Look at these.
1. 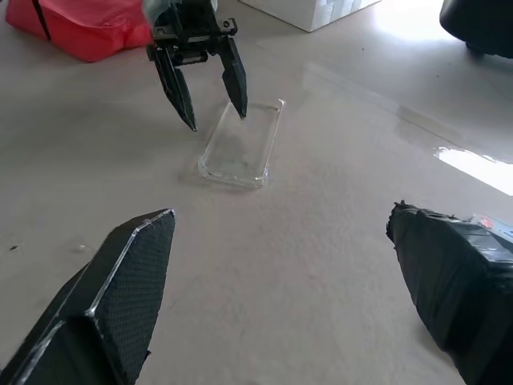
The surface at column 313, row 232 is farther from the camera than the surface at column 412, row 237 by 5.8 inches.
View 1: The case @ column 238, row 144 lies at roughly 11.6 inches from the camera.
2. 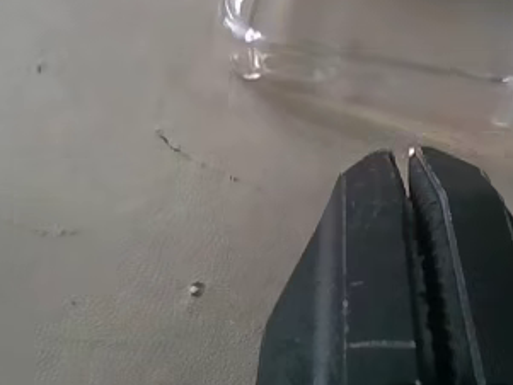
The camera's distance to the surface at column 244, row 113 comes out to 4.8 inches.
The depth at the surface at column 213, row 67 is 4.9 inches.
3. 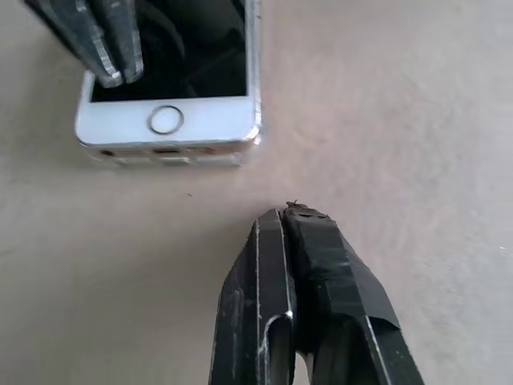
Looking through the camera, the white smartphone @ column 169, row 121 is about 3.8 inches away.
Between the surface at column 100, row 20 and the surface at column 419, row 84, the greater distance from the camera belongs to the surface at column 419, row 84.
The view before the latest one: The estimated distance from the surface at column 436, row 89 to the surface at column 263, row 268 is 2.0 inches.
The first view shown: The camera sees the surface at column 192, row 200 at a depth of 9.9 inches.
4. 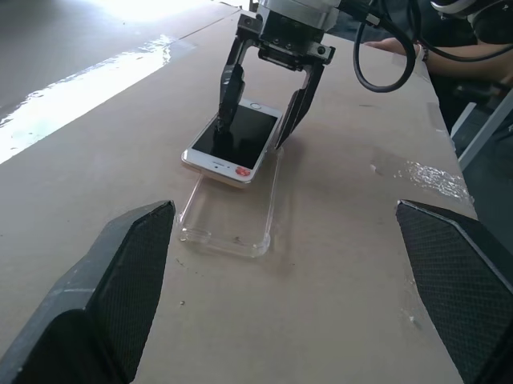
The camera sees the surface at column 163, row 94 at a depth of 12.7 inches.
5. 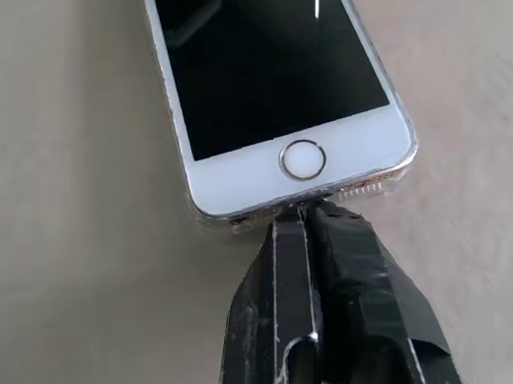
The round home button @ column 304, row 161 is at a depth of 3.7 inches.
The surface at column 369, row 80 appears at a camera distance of 3.9 inches.
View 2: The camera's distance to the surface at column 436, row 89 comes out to 5.0 inches.
